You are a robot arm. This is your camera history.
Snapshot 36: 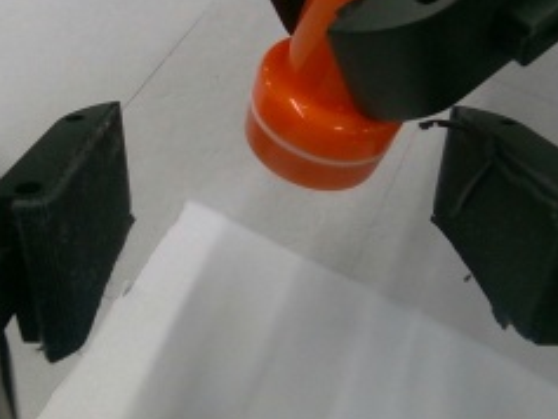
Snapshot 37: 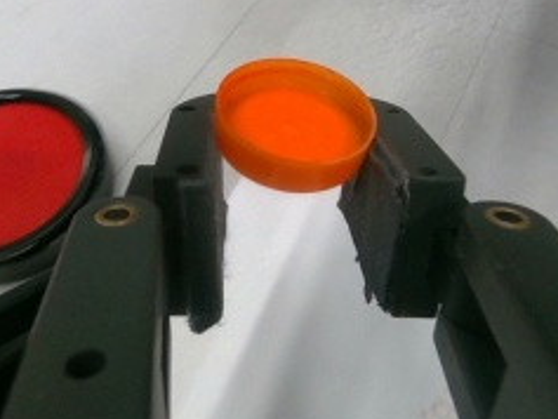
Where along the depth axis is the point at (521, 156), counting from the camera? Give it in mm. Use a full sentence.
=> Looking through the camera, the point at (521, 156) is about 178 mm away.
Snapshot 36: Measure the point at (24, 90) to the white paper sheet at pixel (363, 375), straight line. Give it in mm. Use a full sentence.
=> The real-world distance between the point at (24, 90) and the white paper sheet at pixel (363, 375) is approximately 145 mm.
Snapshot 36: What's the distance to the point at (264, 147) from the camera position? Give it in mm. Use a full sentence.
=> The point at (264, 147) has a depth from the camera of 85 mm.
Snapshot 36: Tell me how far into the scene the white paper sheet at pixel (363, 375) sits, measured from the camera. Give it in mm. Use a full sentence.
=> The white paper sheet at pixel (363, 375) appears at a camera distance of 138 mm.
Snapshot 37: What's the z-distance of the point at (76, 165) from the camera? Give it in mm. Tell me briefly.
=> The depth of the point at (76, 165) is 159 mm.
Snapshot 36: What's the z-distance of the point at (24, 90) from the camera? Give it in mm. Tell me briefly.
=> The point at (24, 90) sits 173 mm from the camera.
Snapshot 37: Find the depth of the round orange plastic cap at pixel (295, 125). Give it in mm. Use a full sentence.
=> In camera coordinates, the round orange plastic cap at pixel (295, 125) has a depth of 81 mm.
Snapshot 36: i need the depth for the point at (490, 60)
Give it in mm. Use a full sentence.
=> The range from the camera to the point at (490, 60) is 69 mm.
